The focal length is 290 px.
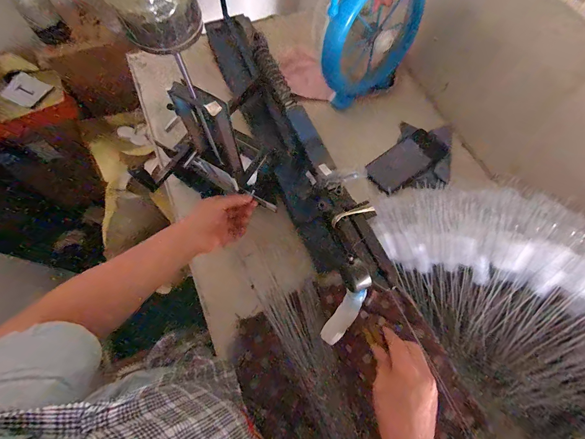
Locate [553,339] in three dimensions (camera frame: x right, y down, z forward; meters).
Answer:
(0.340, 0.156, 0.374)

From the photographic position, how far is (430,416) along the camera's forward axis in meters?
0.305

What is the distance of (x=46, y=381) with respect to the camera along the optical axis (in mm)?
221

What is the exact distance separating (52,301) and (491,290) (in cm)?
53.9

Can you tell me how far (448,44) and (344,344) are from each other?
0.609 m

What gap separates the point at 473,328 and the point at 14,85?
1371 mm

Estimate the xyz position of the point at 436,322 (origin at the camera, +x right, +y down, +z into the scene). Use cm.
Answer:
(21.7, 15.4, 43.7)

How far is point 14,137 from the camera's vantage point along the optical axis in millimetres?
875

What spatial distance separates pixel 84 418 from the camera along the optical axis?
20.6 cm

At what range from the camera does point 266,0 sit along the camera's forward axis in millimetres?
1022

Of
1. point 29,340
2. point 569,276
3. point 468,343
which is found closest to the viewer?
point 29,340

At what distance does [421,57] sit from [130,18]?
0.622 meters

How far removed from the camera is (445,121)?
618mm

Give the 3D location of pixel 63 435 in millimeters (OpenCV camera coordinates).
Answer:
(-150, 142, 198)

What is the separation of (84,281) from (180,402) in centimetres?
19.9

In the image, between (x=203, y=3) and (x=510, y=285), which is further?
(x=203, y=3)

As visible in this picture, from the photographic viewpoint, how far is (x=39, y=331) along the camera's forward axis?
0.258m

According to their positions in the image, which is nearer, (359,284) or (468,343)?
(359,284)

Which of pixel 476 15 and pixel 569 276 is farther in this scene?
pixel 476 15

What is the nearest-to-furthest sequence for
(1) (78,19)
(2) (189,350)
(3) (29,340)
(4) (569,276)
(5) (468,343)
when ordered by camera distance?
(3) (29,340) < (4) (569,276) < (5) (468,343) < (2) (189,350) < (1) (78,19)

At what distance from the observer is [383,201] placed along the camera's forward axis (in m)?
0.533

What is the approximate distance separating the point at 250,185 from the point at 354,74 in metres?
0.359

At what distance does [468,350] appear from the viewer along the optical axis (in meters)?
0.427
